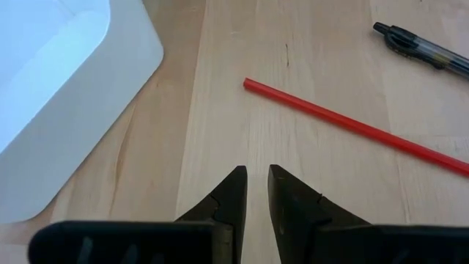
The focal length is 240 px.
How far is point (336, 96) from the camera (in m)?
0.168
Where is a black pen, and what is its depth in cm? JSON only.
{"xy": [404, 42], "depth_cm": 16.7}
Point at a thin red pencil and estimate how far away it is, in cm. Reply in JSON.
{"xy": [429, 155], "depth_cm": 14.3}
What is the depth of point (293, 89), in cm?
17.5
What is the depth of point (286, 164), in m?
0.157
